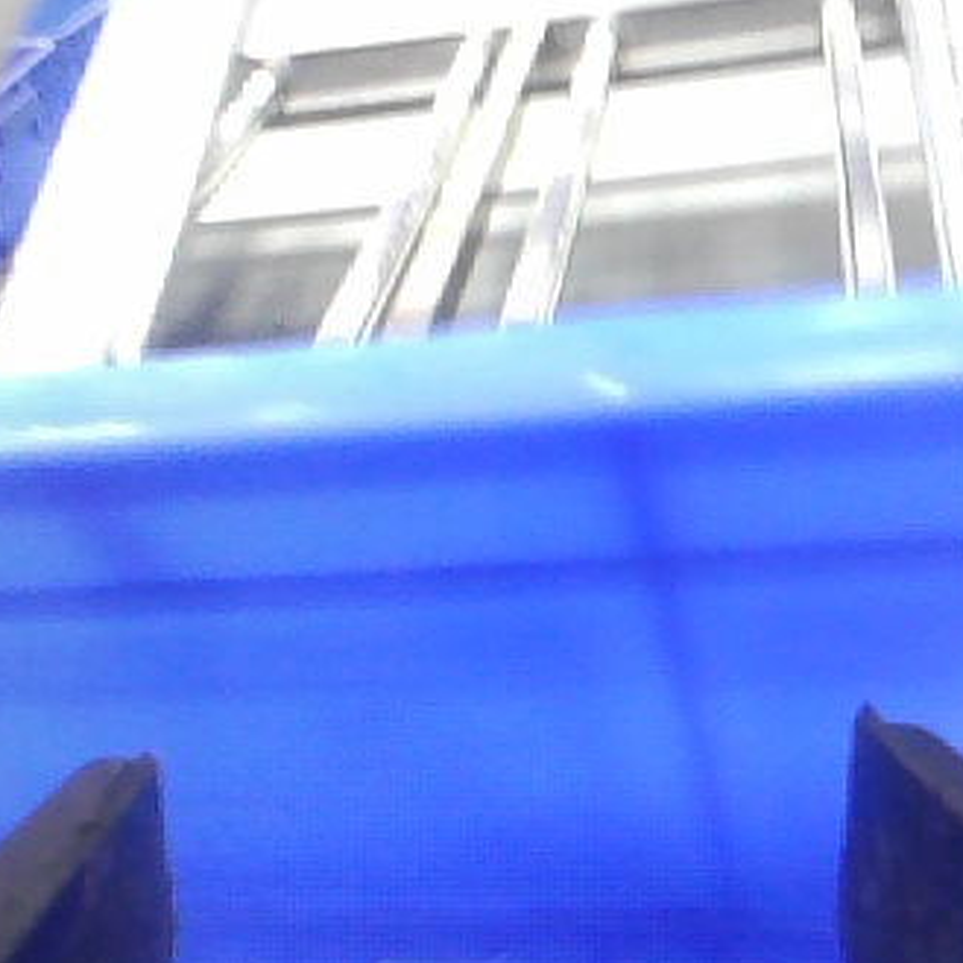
Q1. What side-to-side motion aligns the claw with the blue box at (x=718, y=548), in centimetres?
A1. 2.8 right

Q2. By how much should the gripper move forward to bring its tips level with the blue box at (x=718, y=548), in centimetres? Digits only.
A2. 6.5

